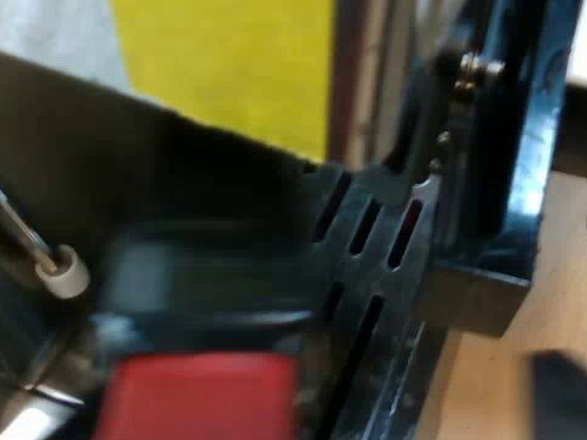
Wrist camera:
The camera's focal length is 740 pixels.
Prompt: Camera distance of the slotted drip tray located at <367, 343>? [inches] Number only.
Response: 10

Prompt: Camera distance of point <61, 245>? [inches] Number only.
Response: 9

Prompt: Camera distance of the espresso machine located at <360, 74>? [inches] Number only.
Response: 3

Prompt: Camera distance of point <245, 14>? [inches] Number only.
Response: 3

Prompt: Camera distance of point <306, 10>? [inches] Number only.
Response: 3

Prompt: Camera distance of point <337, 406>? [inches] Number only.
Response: 10

